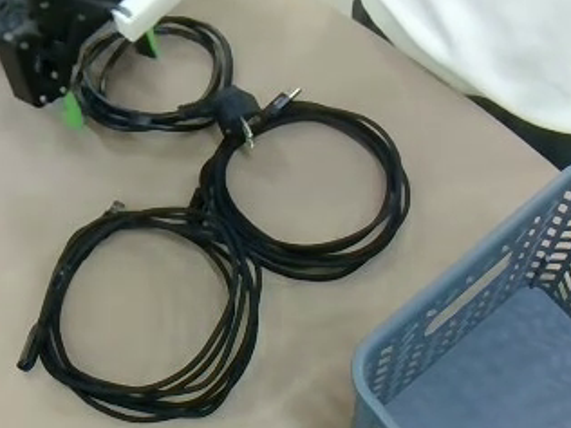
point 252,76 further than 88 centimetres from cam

no

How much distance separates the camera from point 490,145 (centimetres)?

roughly 56.7 centimetres

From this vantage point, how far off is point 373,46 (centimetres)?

roughly 64.0 centimetres

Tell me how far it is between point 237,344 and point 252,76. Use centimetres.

roughly 27.5 centimetres

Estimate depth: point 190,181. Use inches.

roughly 21.1 inches

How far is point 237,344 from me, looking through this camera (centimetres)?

roughly 44.6 centimetres

